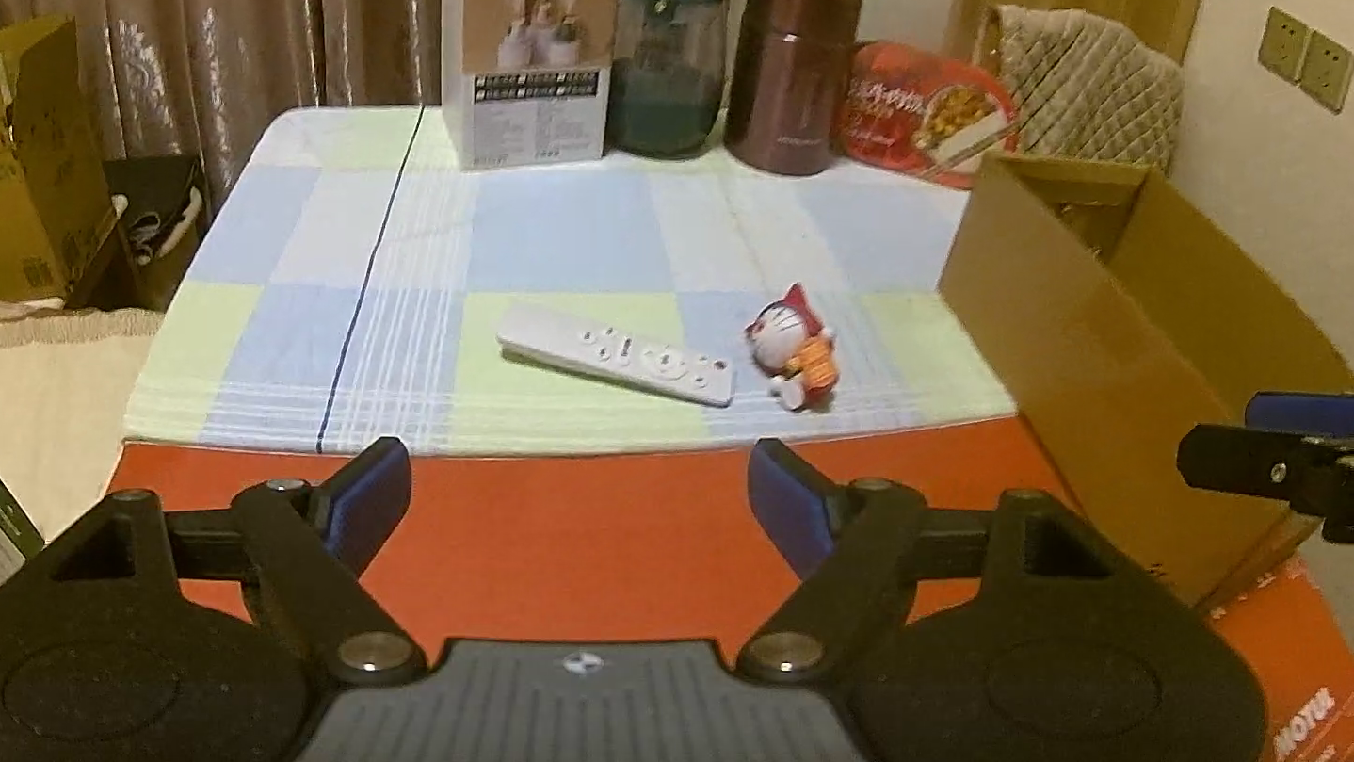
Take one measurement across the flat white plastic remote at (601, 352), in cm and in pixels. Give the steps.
Physical span ≈ 14.7 cm
Endpoints: (502, 324), (732, 389)
Span in pixels = √((732 − 502)² + (389 − 324)²) = 239 px
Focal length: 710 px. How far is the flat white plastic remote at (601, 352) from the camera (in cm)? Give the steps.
Depth = focal length × physical span / span in pixels = 710 × 14.7 / 239 = 43.7 cm
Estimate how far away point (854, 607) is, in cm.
6.6
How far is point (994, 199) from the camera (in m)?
0.44
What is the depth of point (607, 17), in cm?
56.7
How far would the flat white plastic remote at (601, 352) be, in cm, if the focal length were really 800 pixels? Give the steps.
Depth = focal length × physical span / span in pixels = 800 × 14.7 / 239 = 49.2 cm
